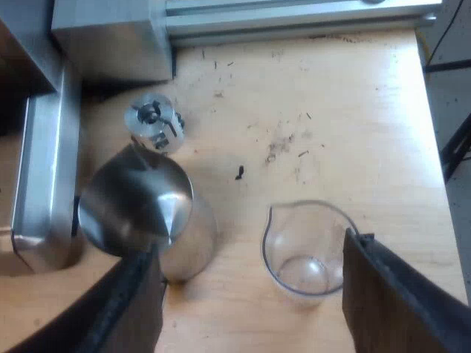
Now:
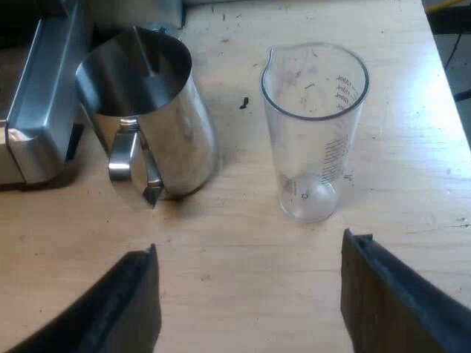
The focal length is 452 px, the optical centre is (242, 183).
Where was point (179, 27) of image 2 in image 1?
[170, 77]
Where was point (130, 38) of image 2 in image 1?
[129, 152]
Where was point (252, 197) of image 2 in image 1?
[251, 281]
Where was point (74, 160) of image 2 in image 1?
[78, 236]
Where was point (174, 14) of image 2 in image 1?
[166, 69]
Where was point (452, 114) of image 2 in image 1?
[440, 190]
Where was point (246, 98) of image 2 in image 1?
[241, 167]
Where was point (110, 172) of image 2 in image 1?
hidden
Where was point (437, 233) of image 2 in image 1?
hidden
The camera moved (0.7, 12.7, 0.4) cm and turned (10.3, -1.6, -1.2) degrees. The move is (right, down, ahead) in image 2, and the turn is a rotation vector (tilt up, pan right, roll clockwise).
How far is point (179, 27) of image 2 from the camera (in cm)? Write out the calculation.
In image 1: (170, 77)
Lens distortion: small
Corrected for the turn = (170, 77) rotated by (-10.3, 1.6, 1.2) degrees = (186, 159)
Shift in y = 159 - 27 = 132 px
Pixels from centre = 159 - 183 = -24 px
Depth = (focal length · move down - pixels from centre · move ahead) / shift = (452 · 12.7 - (-24) · 0.4) / 132 = (5740.4 - (-9.6)) / 132 = 5750 / 132 = 43.6 cm
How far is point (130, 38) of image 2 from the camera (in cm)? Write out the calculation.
In image 1: (129, 152)
Lens distortion: small
Corrected for the turn = (129, 152) rotated by (-10.3, 1.6, 1.2) degrees = (142, 231)
Shift in y = 231 - 38 = 193 px
Pixels from centre = 231 - 183 = 48 px
Depth = (focal length · move down - pixels from centre · move ahead) / shift = (452 · 12.7 - 48 · 0.4) / 193 = (5740.4 - 19.2) / 193 = 5721.2 / 193 = 29.6 cm
